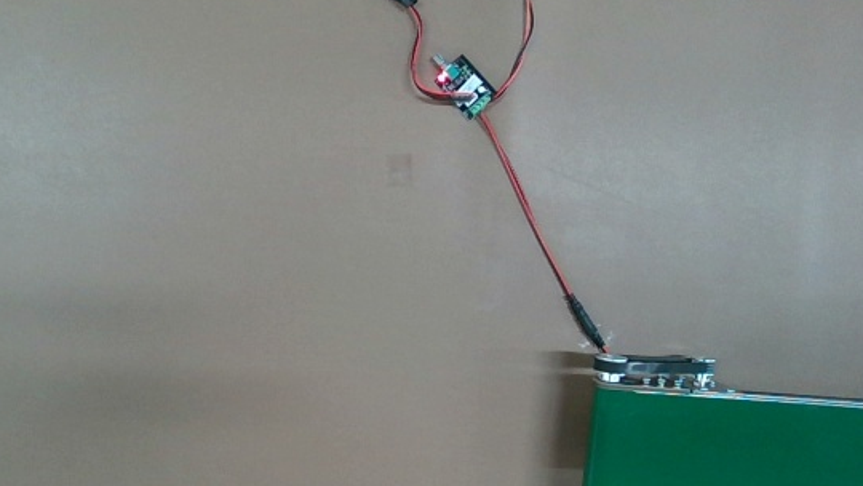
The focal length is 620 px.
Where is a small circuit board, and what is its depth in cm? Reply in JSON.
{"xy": [456, 75], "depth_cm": 56.0}
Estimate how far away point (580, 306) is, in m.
0.595
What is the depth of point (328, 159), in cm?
57.4
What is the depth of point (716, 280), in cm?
59.8
